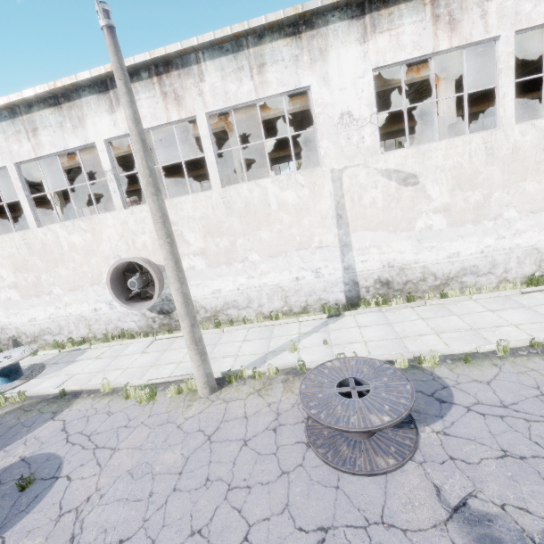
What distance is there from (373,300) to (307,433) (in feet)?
21.1

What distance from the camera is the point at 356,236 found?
1049 cm

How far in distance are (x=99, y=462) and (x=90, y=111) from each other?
11297 millimetres

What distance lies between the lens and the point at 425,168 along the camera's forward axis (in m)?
9.64

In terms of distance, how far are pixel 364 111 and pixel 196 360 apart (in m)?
9.33

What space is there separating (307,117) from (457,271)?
16010 millimetres

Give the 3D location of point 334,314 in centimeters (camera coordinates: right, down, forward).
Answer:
(233, 156, 1061)

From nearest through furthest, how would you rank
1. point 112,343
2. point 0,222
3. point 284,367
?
point 284,367, point 112,343, point 0,222

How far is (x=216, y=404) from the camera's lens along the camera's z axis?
280 inches

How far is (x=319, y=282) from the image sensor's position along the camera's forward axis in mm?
11088

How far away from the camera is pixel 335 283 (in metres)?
11.0

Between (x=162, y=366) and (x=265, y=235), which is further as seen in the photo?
(x=265, y=235)

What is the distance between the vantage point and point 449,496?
4139 millimetres

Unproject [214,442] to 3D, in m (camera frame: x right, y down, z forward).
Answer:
(-1.19, 3.53, 5.95)

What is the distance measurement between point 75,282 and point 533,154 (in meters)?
17.8

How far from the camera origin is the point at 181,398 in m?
7.64

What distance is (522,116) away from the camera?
24206 millimetres

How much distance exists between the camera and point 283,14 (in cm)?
861

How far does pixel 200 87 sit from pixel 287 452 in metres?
11.1

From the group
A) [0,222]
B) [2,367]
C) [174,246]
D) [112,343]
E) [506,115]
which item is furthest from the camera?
[0,222]

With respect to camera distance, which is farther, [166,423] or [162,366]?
[162,366]

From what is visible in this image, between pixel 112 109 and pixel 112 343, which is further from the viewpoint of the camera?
pixel 112 343

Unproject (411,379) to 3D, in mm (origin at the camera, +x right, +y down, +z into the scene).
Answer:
(3223, 2476, 6662)
